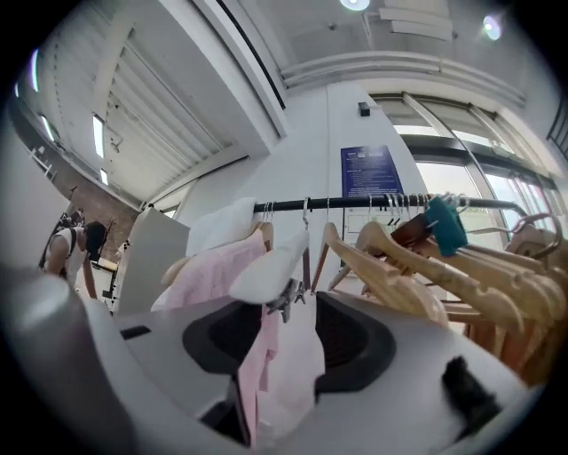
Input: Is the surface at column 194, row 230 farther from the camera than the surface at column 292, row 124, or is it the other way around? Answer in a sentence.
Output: Of the surface at column 194, row 230 and the surface at column 292, row 124, the one sitting further away is the surface at column 292, row 124.
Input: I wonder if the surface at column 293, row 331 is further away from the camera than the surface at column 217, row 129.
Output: no
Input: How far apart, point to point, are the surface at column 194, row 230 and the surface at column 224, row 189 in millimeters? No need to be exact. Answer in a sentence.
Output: A string stretched from the surface at column 194, row 230 to the surface at column 224, row 189 would measure 976 mm.
